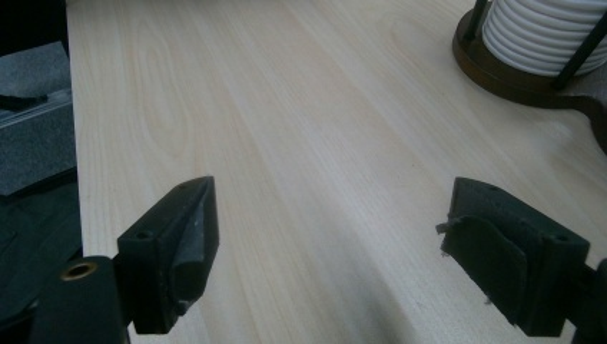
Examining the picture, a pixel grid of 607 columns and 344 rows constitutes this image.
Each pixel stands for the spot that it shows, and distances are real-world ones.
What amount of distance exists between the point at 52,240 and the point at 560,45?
0.412 meters

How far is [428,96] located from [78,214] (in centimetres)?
33.3

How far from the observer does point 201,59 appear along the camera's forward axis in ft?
0.810

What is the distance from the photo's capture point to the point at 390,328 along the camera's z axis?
0.136 m

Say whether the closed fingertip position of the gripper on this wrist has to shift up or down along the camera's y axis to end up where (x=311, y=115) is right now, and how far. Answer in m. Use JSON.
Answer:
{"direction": "up", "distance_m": 0.047}

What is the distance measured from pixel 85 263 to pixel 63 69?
62.40 inches

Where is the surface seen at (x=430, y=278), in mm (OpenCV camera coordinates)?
(60, 50, 146)

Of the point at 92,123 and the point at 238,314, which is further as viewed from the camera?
the point at 92,123

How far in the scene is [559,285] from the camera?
65 millimetres

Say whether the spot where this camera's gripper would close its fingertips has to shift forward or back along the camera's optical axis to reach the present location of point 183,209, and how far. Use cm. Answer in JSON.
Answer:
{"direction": "back", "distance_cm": 3.6}

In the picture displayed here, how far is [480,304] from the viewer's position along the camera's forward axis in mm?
138

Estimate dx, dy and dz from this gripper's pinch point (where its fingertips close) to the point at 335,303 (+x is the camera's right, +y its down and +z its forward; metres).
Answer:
(0.007, 0.052, 0.032)

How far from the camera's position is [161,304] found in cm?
6.6

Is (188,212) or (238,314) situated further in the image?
(238,314)

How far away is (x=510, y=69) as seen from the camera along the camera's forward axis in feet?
0.643

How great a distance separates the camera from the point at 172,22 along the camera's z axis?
278mm

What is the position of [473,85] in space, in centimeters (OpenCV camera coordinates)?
(11.6, -5.9, 20.9)

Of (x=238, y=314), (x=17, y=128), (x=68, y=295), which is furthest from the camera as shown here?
(x=17, y=128)

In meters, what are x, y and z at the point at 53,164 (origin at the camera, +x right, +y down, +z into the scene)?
(-0.820, -0.030, 1.017)

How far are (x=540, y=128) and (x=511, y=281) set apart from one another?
0.157 metres

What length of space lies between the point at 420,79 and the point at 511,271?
0.566 feet

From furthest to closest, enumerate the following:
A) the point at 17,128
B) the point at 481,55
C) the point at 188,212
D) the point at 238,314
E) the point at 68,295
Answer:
1. the point at 17,128
2. the point at 481,55
3. the point at 238,314
4. the point at 188,212
5. the point at 68,295

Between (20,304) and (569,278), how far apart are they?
0.349 metres

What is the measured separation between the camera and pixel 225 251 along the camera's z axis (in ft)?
0.531

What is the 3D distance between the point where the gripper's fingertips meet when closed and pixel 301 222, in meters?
0.058

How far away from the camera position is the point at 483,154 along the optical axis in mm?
180

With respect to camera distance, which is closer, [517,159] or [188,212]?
[188,212]
